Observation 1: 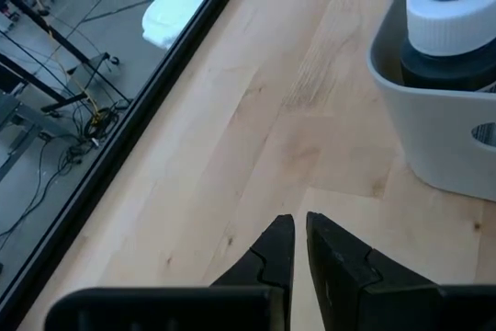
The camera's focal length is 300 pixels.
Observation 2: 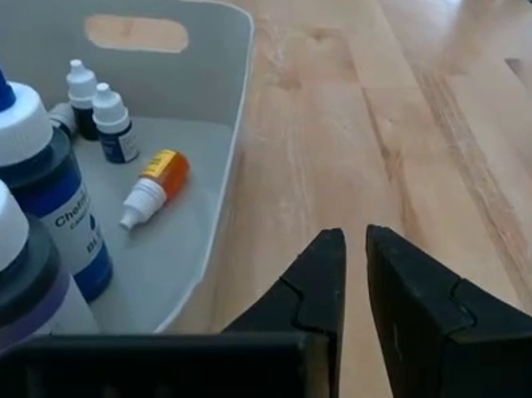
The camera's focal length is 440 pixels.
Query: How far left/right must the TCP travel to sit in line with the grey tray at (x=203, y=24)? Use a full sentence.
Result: To be in line with the grey tray at (x=203, y=24), the fingertips should slide 7.2 centimeters left.
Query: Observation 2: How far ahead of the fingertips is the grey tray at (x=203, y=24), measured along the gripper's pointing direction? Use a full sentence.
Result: The approach-axis offset between the TCP and the grey tray at (x=203, y=24) is 15.9 centimeters.
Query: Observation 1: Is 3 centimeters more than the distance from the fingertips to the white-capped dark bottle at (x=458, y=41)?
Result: No
